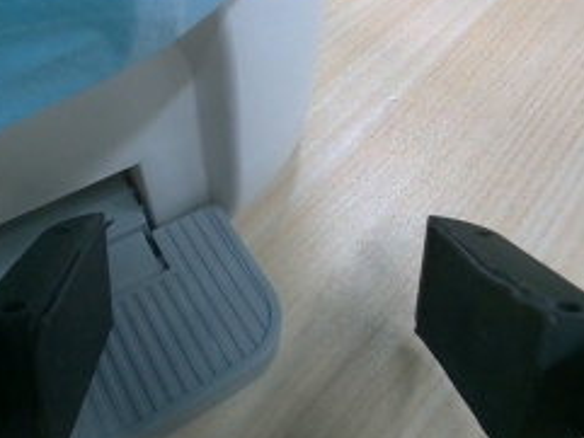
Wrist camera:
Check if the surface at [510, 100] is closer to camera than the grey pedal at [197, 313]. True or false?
False
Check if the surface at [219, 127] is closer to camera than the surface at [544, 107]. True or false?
True
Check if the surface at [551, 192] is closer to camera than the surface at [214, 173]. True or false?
False
